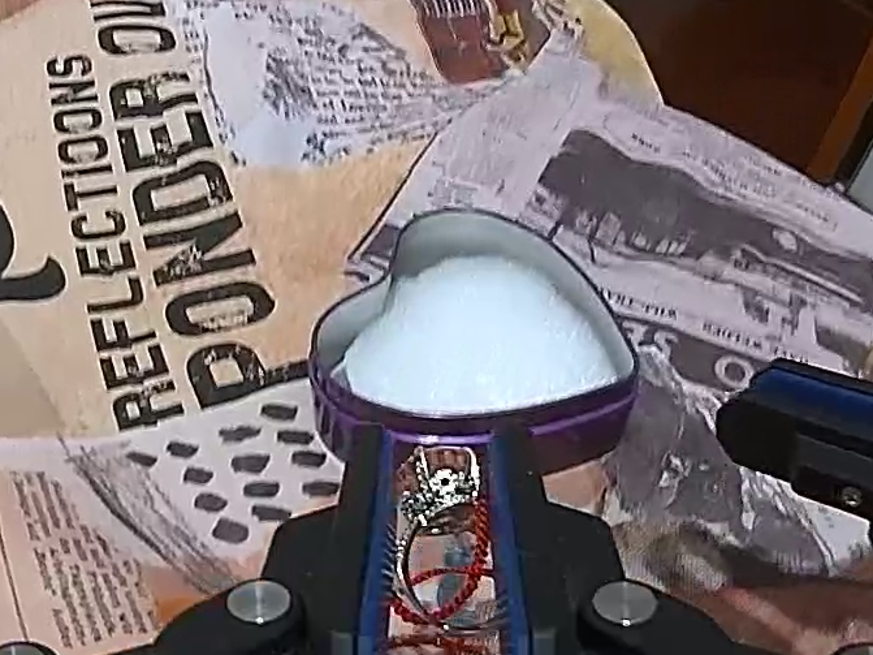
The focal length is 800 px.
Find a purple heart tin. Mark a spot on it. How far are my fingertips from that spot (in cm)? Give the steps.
Where the fingertips would meet: at (444, 458), depth ≈ 13.1 cm
Purple heart tin: at (577, 429), depth ≈ 23.6 cm
Forward = object depth - fingertip depth = 23.6 - 13.1 = 10.5 cm
Right of the fingertips ≈ 4.0 cm
Down from the fingertips ≈ 2.0 cm
Distance = √(forward² + right² + down²) = √(10.5² + 4.0² + 2.0²) = 11.4 cm
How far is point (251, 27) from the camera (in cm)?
41.9
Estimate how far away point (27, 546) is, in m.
0.179
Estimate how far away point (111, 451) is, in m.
0.234
